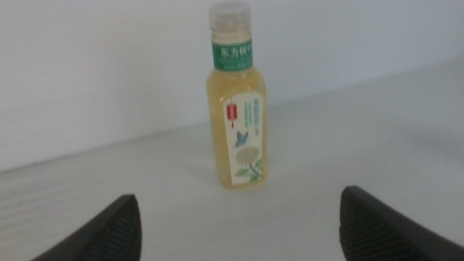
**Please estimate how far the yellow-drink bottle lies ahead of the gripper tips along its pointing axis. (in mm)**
220 mm

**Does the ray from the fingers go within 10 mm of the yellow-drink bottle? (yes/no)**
no

